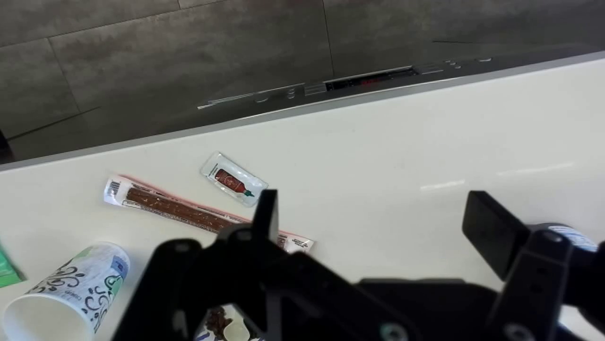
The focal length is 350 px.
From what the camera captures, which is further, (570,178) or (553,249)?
(570,178)

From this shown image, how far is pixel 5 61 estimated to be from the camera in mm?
1179

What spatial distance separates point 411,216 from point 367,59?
2.833ft

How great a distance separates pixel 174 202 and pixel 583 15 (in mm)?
1383

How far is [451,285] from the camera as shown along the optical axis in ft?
0.314

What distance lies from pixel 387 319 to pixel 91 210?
1.480ft

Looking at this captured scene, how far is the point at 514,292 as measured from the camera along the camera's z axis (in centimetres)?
8.2

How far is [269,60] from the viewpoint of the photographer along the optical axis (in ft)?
3.849

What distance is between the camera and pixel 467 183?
41.4 centimetres

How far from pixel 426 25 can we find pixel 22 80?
1382 mm

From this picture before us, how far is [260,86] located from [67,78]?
66.4 centimetres

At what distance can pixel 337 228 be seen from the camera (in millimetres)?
437

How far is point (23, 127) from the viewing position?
1.260m

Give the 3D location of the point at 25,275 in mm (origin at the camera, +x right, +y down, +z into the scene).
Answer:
(-371, 138, 461)

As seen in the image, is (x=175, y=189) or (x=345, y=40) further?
(x=345, y=40)

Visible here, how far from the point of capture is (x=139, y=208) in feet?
1.397

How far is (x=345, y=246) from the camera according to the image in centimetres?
44.7

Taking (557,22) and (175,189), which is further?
(557,22)

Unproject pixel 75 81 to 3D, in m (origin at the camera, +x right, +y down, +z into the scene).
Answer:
(-0.793, -0.312, 1.200)

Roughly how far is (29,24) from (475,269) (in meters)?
1.442

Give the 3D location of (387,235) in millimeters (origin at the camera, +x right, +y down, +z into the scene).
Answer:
(105, 81, 440)

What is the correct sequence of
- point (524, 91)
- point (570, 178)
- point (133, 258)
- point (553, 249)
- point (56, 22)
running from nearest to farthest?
1. point (553, 249)
2. point (524, 91)
3. point (570, 178)
4. point (133, 258)
5. point (56, 22)

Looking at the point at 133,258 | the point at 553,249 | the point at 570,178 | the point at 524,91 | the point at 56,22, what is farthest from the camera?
the point at 56,22
